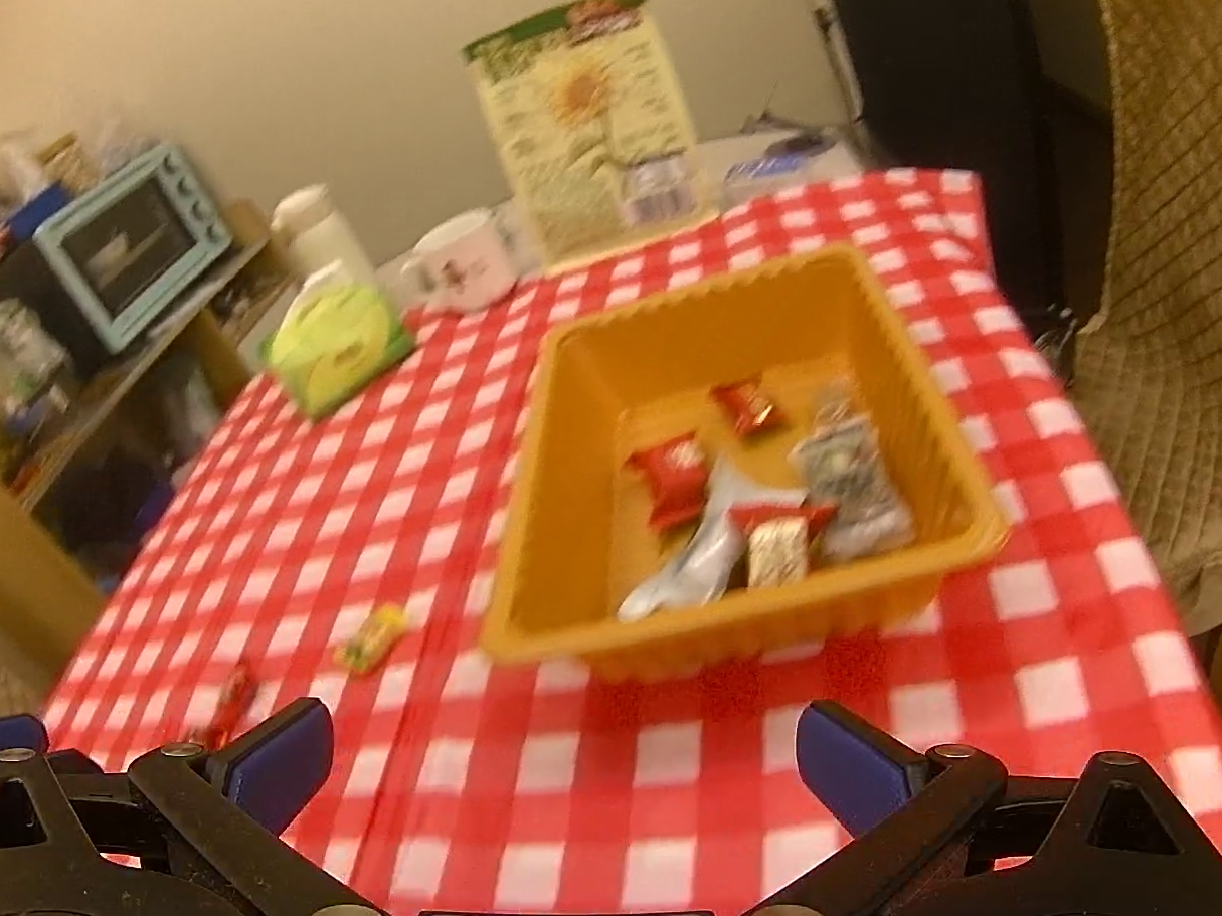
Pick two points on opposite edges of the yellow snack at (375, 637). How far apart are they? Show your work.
Physical span ≈ 5.1 cm
Endpoints: (346, 668), (404, 608)
Span in pixels = √((404 − 346)² + (668 − 608)²) = 83 px
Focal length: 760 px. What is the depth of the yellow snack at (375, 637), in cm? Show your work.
Depth = focal length × physical span / span in pixels = 760 × 5.1 / 83 = 46.7 cm
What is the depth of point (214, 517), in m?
0.674
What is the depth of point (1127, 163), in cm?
63.4
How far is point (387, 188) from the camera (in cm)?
142.2
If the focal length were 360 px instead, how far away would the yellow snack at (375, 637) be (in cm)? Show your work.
Depth = focal length × physical span / span in pixels = 360 × 5.1 / 83 = 22.1 cm
